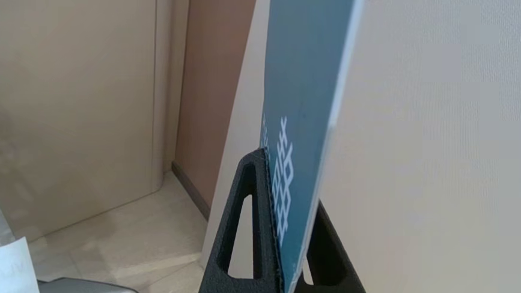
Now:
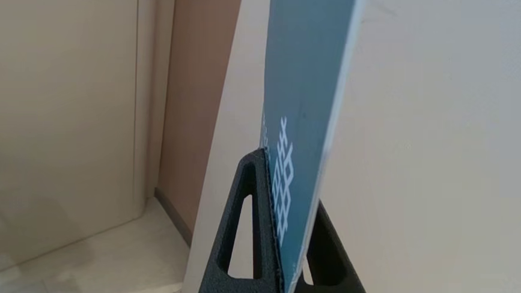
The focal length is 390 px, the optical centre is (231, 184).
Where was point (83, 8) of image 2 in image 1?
out of view
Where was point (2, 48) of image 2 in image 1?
[26, 27]
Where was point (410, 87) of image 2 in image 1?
[424, 59]
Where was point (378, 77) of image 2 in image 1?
[393, 50]
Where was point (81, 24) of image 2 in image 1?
[101, 2]
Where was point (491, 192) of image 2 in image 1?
[499, 158]
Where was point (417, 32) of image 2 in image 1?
[432, 6]
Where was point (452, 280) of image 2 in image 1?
[460, 242]
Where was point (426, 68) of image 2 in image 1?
[440, 41]
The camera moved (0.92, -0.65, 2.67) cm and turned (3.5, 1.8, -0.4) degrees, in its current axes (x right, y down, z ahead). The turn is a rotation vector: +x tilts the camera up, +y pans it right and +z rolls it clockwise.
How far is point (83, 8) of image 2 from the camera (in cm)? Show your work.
Match in image 1: out of view, so can't triangulate
Depth ≈ 65.3 cm
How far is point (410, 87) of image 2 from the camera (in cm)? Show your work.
Match in image 1: (424, 59)
Lens distortion: small
With the camera's turn undone = (424, 59) rotated by (-3.5, -1.8, 0.4) degrees = (407, 88)
Parallax in x = 407 − 410 = -3 px, too small to triangulate
Depth ≈ 32.5 cm
